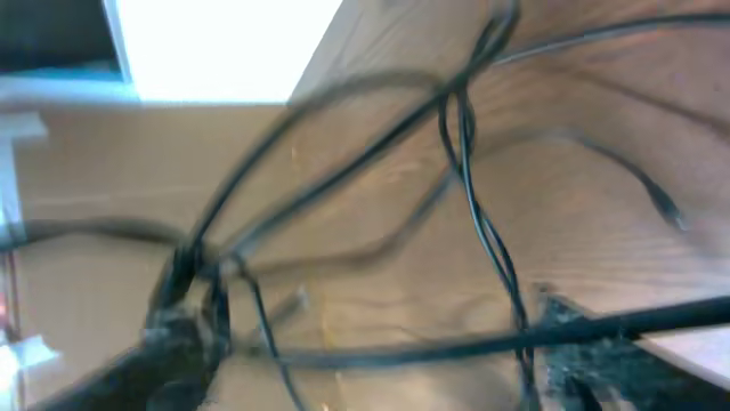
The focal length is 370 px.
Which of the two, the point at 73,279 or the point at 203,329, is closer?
the point at 203,329

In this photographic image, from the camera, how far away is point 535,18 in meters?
0.340

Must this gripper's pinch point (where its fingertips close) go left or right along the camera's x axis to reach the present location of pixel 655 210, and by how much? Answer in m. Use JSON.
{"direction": "right", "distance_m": 0.220}

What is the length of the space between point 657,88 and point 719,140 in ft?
0.174

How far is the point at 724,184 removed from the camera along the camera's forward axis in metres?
0.239

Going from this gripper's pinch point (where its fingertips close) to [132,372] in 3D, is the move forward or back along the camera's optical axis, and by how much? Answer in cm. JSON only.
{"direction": "back", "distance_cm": 2.8}

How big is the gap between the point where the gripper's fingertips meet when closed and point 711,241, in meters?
0.282

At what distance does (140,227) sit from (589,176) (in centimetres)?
83.2

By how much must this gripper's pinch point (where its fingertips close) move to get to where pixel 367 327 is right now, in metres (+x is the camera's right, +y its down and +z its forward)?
(0.012, 0.206, 0.627)

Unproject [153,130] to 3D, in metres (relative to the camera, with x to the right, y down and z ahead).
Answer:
(-0.481, -0.169, 0.850)

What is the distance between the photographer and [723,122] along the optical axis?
23.6cm

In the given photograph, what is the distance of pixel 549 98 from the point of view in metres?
0.338

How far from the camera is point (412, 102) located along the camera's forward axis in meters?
0.516

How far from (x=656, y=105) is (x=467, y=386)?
0.388 m

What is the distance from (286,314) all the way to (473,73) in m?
0.703

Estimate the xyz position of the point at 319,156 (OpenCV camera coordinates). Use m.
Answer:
(-0.094, -0.105, 0.833)

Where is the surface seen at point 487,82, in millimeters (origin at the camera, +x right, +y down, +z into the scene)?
(136, -130, 397)

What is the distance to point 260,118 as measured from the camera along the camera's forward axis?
0.977 metres

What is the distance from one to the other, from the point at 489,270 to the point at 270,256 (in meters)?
0.608

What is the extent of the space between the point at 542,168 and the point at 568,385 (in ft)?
1.056

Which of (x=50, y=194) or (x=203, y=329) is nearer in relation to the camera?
(x=203, y=329)

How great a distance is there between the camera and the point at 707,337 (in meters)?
0.256

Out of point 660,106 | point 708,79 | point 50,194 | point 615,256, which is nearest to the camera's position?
point 708,79

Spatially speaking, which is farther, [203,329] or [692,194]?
[692,194]

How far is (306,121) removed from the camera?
879mm

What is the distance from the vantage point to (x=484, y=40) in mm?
394

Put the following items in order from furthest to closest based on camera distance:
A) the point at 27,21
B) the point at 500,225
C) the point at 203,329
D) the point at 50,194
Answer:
1. the point at 50,194
2. the point at 27,21
3. the point at 500,225
4. the point at 203,329
